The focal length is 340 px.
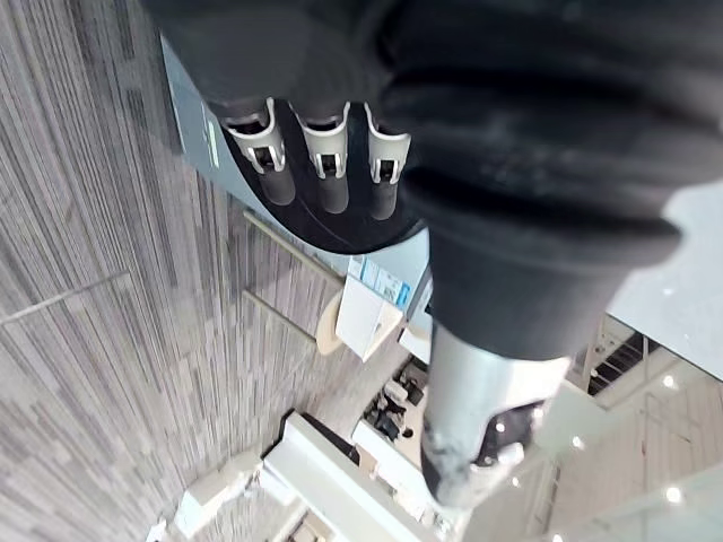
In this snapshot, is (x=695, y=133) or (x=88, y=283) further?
(x=88, y=283)

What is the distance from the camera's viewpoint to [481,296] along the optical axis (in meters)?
0.105

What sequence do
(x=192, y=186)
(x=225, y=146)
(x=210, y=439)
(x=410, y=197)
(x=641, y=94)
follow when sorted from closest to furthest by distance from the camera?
(x=641, y=94) < (x=410, y=197) < (x=225, y=146) < (x=192, y=186) < (x=210, y=439)

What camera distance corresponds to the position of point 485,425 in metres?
0.142

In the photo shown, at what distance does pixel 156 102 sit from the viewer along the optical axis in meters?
0.711

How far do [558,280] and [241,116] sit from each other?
116 millimetres

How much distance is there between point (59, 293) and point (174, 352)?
0.457 meters

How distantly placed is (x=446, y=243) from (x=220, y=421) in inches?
79.23

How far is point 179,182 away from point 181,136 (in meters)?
0.140

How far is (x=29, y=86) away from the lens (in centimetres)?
53.7

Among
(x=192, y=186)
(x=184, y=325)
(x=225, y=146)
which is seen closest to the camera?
(x=225, y=146)

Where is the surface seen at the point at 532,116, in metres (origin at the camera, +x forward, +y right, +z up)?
(0.068, 0.032, 0.033)

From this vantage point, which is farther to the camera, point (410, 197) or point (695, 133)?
point (410, 197)

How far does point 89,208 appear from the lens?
719 mm

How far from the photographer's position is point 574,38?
0.199 ft

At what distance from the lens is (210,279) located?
110.8 centimetres

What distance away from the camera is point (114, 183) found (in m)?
0.734

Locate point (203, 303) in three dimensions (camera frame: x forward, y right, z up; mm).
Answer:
(1144, -556, -77)

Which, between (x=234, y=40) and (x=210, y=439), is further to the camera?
(x=210, y=439)

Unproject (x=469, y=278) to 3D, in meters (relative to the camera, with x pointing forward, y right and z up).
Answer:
(0.103, 0.030, 0.001)

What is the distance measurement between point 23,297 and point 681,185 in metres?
1.018

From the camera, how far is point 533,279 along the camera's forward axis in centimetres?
9.4

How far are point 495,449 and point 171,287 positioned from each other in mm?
1065
